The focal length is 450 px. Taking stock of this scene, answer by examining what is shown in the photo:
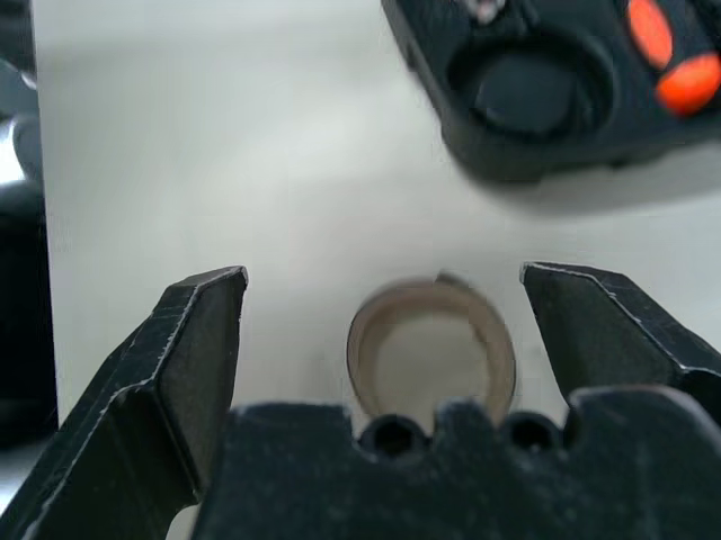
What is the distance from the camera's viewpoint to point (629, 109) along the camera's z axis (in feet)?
0.495

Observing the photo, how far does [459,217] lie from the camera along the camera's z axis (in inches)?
6.13

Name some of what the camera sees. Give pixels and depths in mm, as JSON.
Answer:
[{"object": "roll", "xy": [435, 295], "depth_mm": 142}]

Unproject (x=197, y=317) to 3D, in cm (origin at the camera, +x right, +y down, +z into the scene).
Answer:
(-2.6, 0.8, 7.2)

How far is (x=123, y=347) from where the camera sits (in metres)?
0.064

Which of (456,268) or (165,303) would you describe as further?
(456,268)

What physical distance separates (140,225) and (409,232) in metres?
0.095

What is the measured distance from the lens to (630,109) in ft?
0.495

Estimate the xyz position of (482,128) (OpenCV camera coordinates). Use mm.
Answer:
(43, -48, 153)

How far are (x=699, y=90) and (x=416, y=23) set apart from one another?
4.04 inches

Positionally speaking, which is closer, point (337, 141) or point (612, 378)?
point (612, 378)

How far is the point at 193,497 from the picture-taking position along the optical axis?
0.216 ft

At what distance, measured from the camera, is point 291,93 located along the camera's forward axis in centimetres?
17.6

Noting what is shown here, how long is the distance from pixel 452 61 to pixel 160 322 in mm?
140

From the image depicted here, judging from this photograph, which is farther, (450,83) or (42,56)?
(42,56)

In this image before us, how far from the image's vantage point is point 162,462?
0.203 feet

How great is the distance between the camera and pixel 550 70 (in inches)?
6.37

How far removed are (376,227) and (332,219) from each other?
0.051 ft
